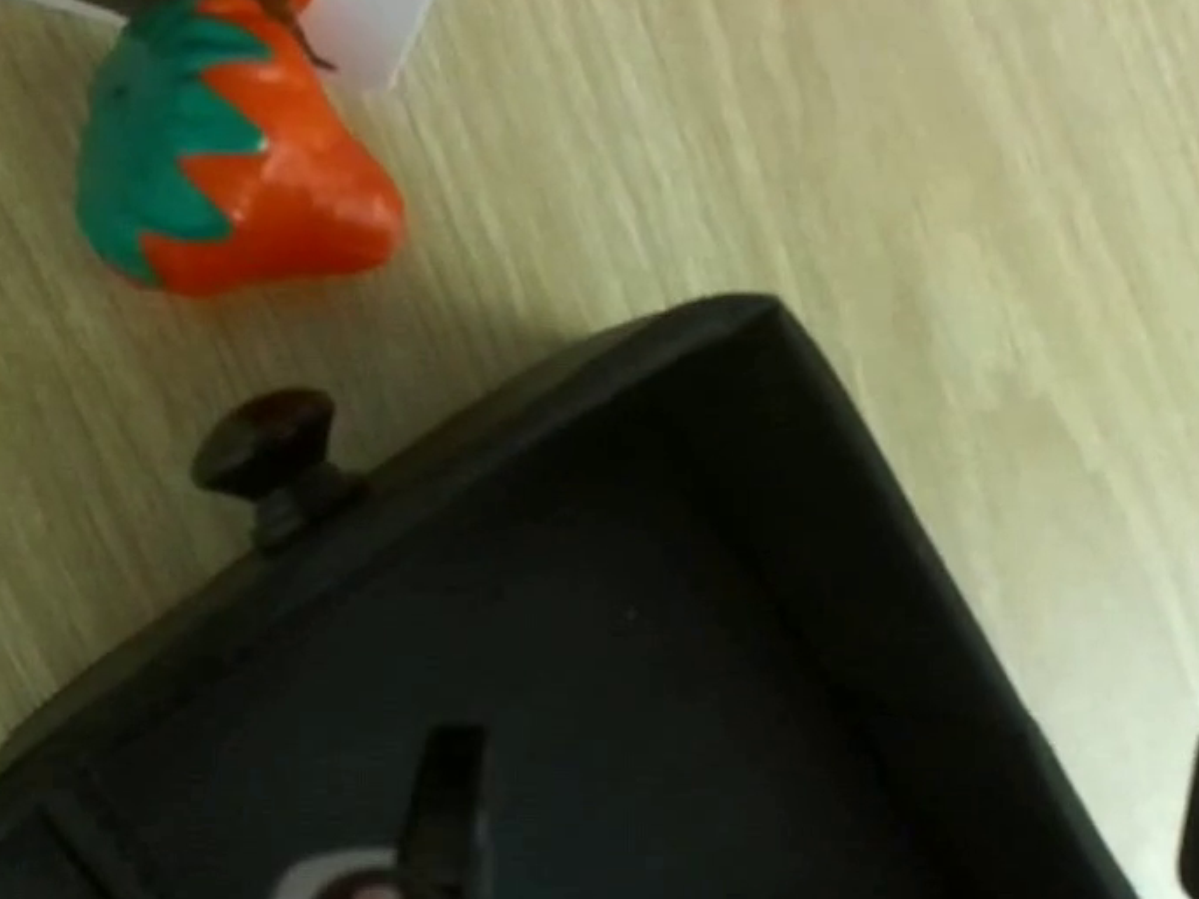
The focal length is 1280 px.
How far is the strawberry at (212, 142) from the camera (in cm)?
18.6
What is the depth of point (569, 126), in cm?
23.3
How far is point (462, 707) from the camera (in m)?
0.23
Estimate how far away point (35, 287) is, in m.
0.21
